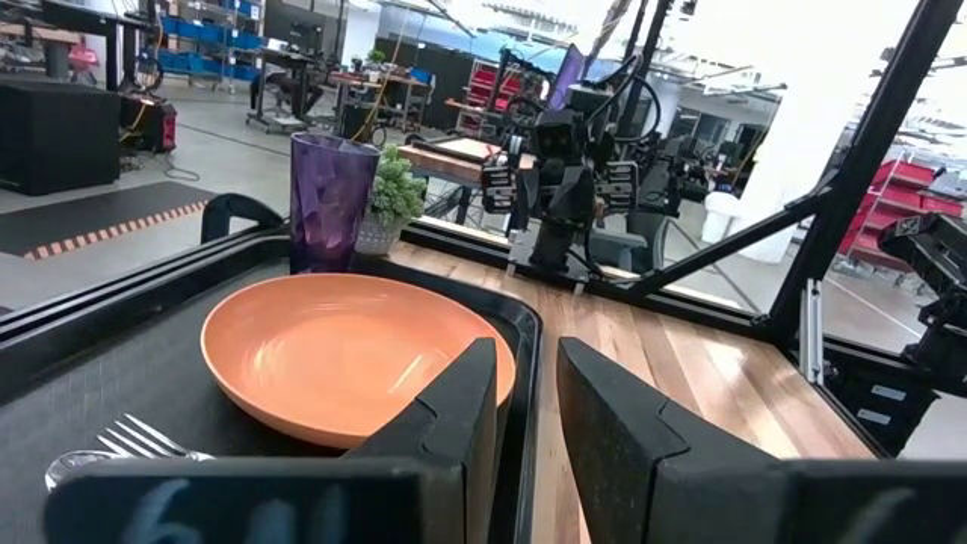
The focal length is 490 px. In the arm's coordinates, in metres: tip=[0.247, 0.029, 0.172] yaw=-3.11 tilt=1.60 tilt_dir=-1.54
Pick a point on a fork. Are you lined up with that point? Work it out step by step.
Fork: at (148, 448)
Where the gripper would land if lowered straight down: below the image
Gap right in the image ≈ -0.177 m
Gap up in the image ≈ 0.146 m
Image right, in the arm's axes = (cos(yaw), sin(yaw)) = (cos(-3.11), sin(-3.11)) = (-1.000, -0.032)
Image up, in the arm's axes = (-sin(yaw), cos(yaw)) = (0.032, -1.000)
Move = gap right × image right + gap up × image up = -0.177 × (-1.000, -0.032) + 0.146 × (0.032, -1.000) = (0.182, -0.140) m
Goal = tip + move = (0.247, 0.029) + (0.182, -0.140) = (0.429, -0.111) m
Distance to move = √(0.182² + (-0.140)²) = 0.230 m
Lined up (within 0.02 m)? 0.230 ≥ 0.02, so no
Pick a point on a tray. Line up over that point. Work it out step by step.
Tray: at (136, 372)
Where the gripper would land if lowered straight down: below the image
Gap right in the image ≈ -0.228 m
Gap up in the image ≈ 0.211 m
Image right, in the arm's axes = (cos(yaw), sin(yaw)) = (cos(-3.11), sin(-3.11)) = (-1.000, -0.032)
Image up, in the arm's axes = (-sin(yaw), cos(yaw)) = (0.032, -1.000)
Move = gap right × image right + gap up × image up = -0.228 × (-1.000, -0.032) + 0.211 × (0.032, -1.000) = (0.235, -0.204) m
Goal = tip + move = (0.247, 0.029) + (0.235, -0.204) = (0.482, -0.175) m
Distance to move = √(0.235² + (-0.204)²) = 0.311 m
Lined up before the move (within 0.02 m)? 0.311 ≥ 0.02, so no
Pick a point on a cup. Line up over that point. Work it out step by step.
Cup: at (334, 163)
Where the gripper would land if lowered straight down: below the image
Gap right in the image ≈ -0.158 m
Gap up in the image ≈ 0.392 m
Image right, in the arm's axes = (cos(yaw), sin(yaw)) = (cos(-3.11), sin(-3.11)) = (-1.000, -0.032)
Image up, in the arm's axes = (-sin(yaw), cos(yaw)) = (0.032, -1.000)
Move = gap right × image right + gap up × image up = -0.158 × (-1.000, -0.032) + 0.392 × (0.032, -1.000) = (0.171, -0.387) m
Goal = tip + move = (0.247, 0.029) + (0.171, -0.387) = (0.418, -0.358) m
Distance to move = √(0.171² + (-0.387)²) = 0.423 m
Lined up before the move (within 0.02 m)? 0.423 ≥ 0.02, so no
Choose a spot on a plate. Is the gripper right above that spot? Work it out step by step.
Plate: at (327, 345)
Where the gripper would land if lowered straight down: below the image
Gap right in the image ≈ -0.118 m
Gap up in the image ≈ 0.298 m
Image right, in the arm's axes = (cos(yaw), sin(yaw)) = (cos(-3.11), sin(-3.11)) = (-1.000, -0.032)
Image up, in the arm's axes = (-sin(yaw), cos(yaw)) = (0.032, -1.000)
Move = gap right × image right + gap up × image up = -0.118 × (-1.000, -0.032) + 0.298 × (0.032, -1.000) = (0.128, -0.294) m
Goal = tip + move = (0.247, 0.029) + (0.128, -0.294) = (0.375, -0.265) m
Distance to move = √(0.128² + (-0.294)²) = 0.321 m
Lined up (within 0.02 m)? 0.321 ≥ 0.02, so no
